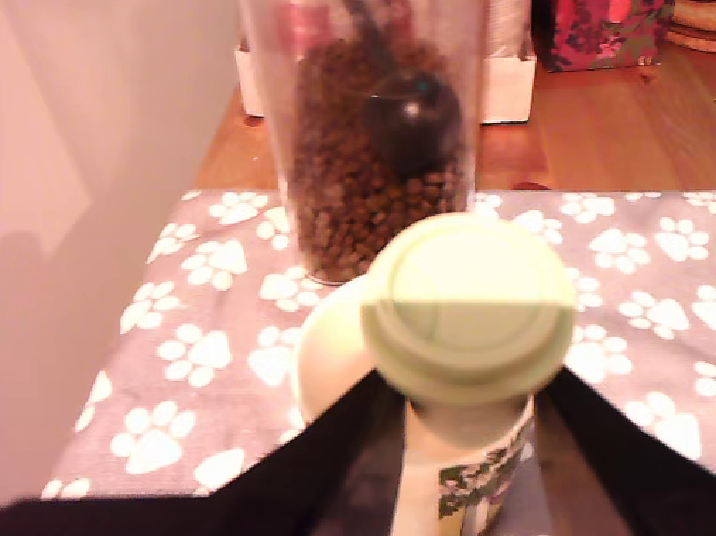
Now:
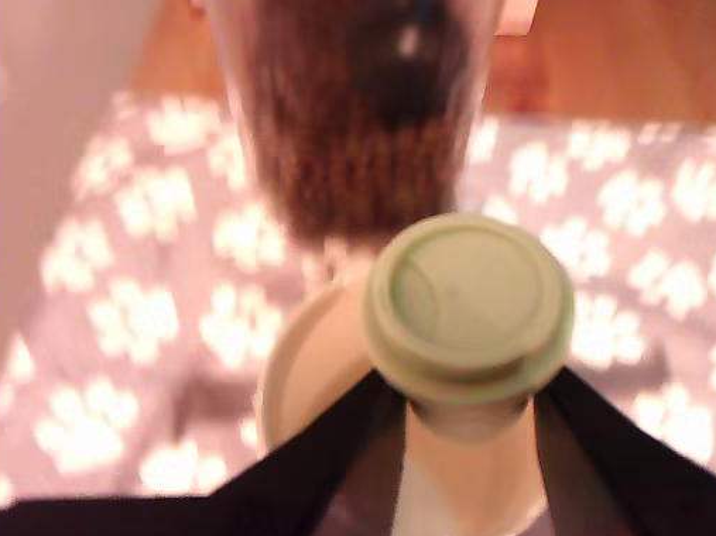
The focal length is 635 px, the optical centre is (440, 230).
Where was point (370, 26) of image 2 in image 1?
[379, 98]
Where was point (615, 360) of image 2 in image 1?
[607, 375]
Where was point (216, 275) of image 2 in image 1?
[262, 318]
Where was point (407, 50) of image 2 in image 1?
[408, 116]
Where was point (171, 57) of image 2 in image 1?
[229, 157]
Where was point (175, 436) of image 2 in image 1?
[225, 443]
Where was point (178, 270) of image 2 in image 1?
[231, 314]
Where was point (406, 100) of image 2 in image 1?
[411, 158]
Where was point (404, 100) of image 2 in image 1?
[409, 158]
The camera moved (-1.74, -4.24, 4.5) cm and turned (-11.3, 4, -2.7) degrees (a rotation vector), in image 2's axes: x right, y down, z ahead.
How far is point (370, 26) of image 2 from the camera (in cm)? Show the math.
Same point in image 1: (379, 98)
Lens distortion: small
Corrected for the turn = (379, 98) rotated by (11.3, -4, 2.7) degrees = (338, -46)
Parallax in y = -46 - 26 = -72 px
Pixels from centre = -46 - 230 = -276 px
Depth = (focal length * move down - pixels from centre * move ahead) / parallax = (635 * (-4.24) - (-276) * 4.5) / (-72) = (-2692.4 - (-1242)) / (-72) = -1450.4 / (-72) = 20.1 cm
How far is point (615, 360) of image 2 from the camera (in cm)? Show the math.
Same point in image 1: (607, 375)
Lens distortion: small
Corrected for the turn = (607, 375) rotated by (11.3, -4, 2.7) degrees = (553, 252)
Parallax in y = 252 - 360 = -108 px
Pixels from centre = 252 - 230 = 22 px
Depth = (focal length * move down - pixels from centre * move ahead) / parallax = (635 * (-4.24) - 22 * 4.5) / (-108) = (-2692.4 - 99) / (-108) = -2791.4 / (-108) = 25.8 cm
